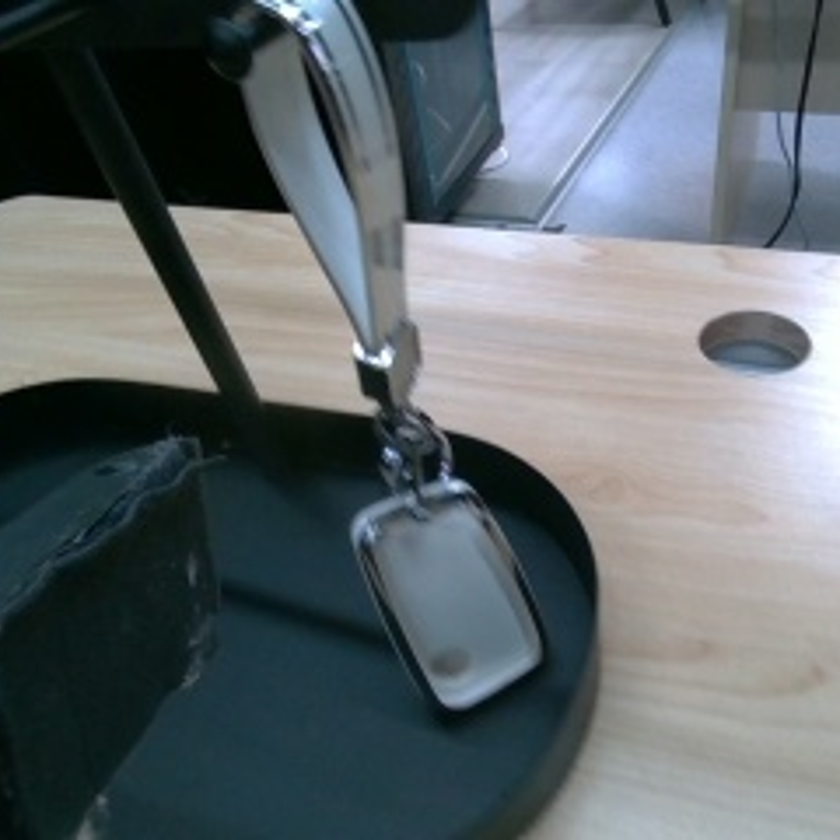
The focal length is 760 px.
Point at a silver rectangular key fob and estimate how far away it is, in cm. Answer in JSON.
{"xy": [449, 589], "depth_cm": 20.9}
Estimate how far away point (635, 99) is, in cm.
232.3
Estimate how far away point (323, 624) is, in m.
0.25
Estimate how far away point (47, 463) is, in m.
0.32
